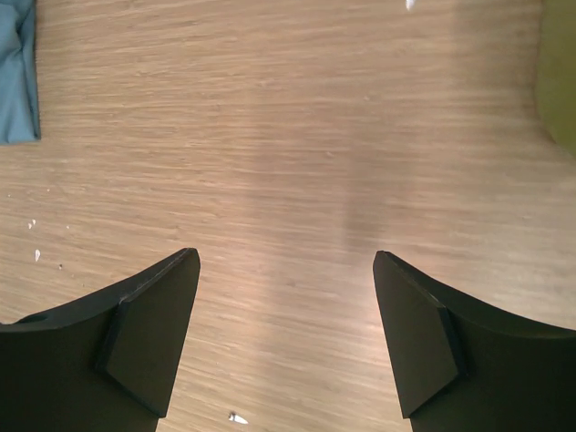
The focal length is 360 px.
**Which of the spot at <553, 177> and the spot at <292, 17> is the camera farther from?**
the spot at <292, 17>

**The spot at <560, 29> vs the spot at <267, 153>: is the first one nearer the camera? Yes or no?**
yes

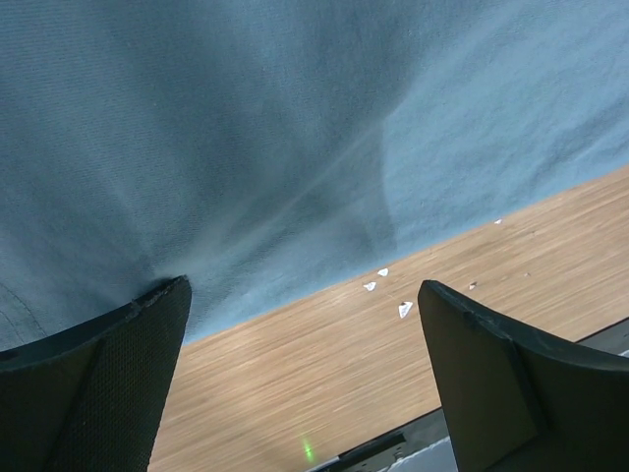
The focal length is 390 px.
**Which of the spot at <367, 456> and the spot at <579, 114> is the camera farther from?**
the spot at <367, 456>

**The spot at <348, 340> vs the spot at <567, 95>: is the first one nearer the camera? Yes or no?**
no

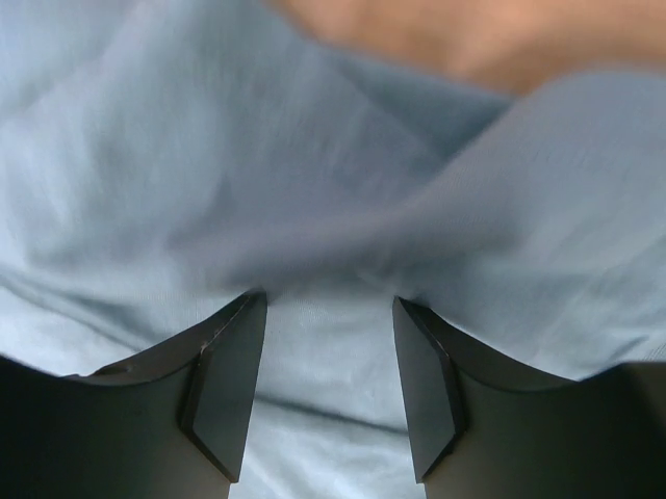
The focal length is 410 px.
**The spot at <435, 420> vs the spot at <298, 56>: is the first one nearer the camera? Yes or no?**
yes

